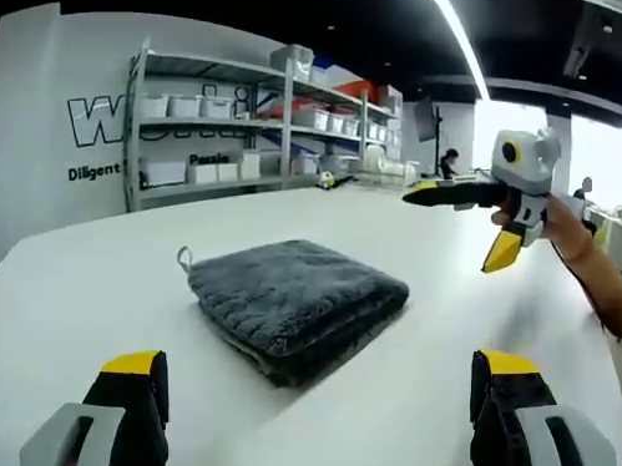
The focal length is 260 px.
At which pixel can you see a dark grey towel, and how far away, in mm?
(294,300), 197 mm
